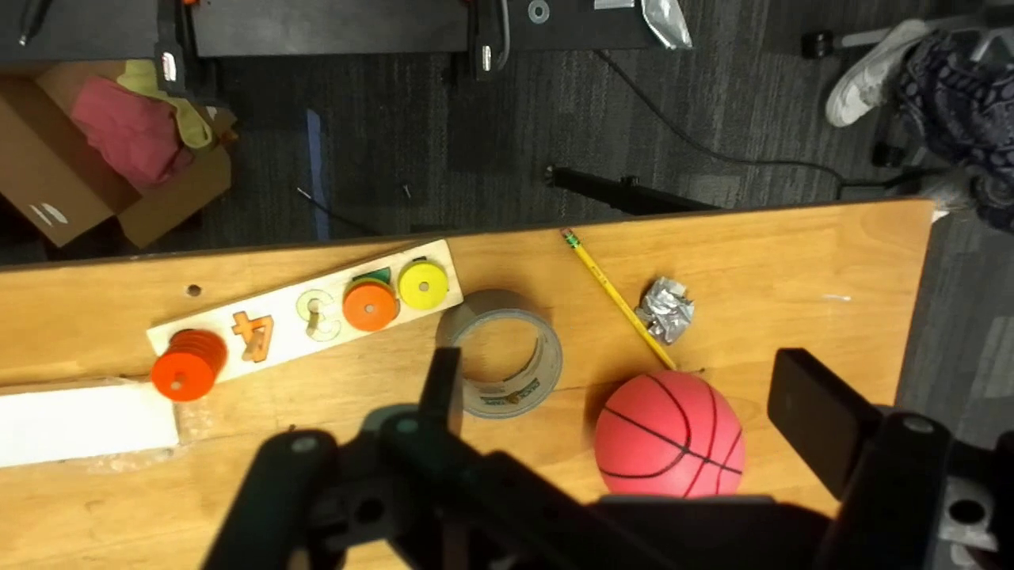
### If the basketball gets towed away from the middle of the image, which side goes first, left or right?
Right.

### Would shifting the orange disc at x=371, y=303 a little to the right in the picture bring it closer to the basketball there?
Yes.

